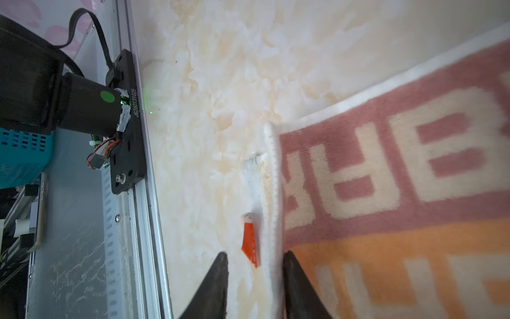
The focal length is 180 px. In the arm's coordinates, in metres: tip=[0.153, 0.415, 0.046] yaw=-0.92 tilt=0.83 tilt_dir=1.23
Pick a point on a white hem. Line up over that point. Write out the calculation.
White hem: at (273, 222)
Going straight down, the gripper lands at: (273, 248)
Offset right in the image ≈ 0.001 m
Offset up in the image ≈ 0.016 m
Image right, in the arm's axes = (cos(yaw), sin(yaw)) = (cos(-0.92), sin(-0.92)) = (0.606, -0.796)
Image up, in the arm's axes = (-sin(yaw), cos(yaw)) = (0.796, 0.606)
Move = offset right × image right + offset up × image up = 0.001 × (0.606, -0.796) + 0.016 × (0.796, 0.606) = (0.013, 0.009) m
Goal = tip + move = (0.153, 0.415) + (0.013, 0.009) = (0.166, 0.424) m
Distance to move = √(0.013² + 0.009²) = 0.016 m
Lined up already (within 0.02 m)? 0.016 < 0.02, so yes
